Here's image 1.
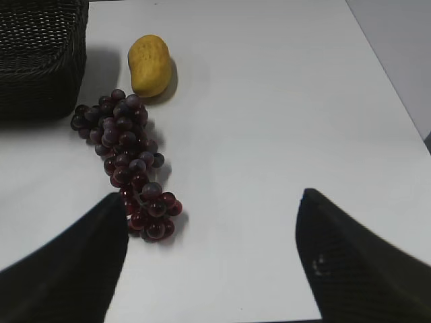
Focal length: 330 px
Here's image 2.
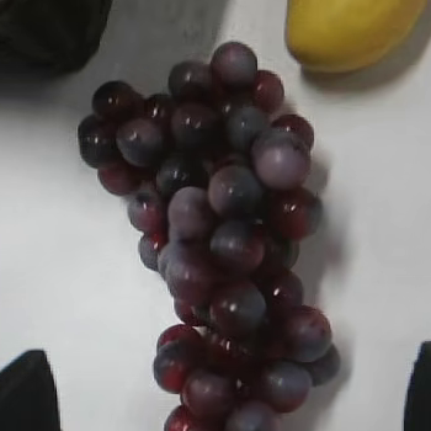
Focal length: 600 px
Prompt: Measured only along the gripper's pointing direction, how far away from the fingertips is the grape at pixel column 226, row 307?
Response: 7.3 cm

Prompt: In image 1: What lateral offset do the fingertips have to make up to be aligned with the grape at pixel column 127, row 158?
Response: Left: 8.9 cm

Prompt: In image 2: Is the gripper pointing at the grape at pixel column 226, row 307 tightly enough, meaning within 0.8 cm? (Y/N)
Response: N

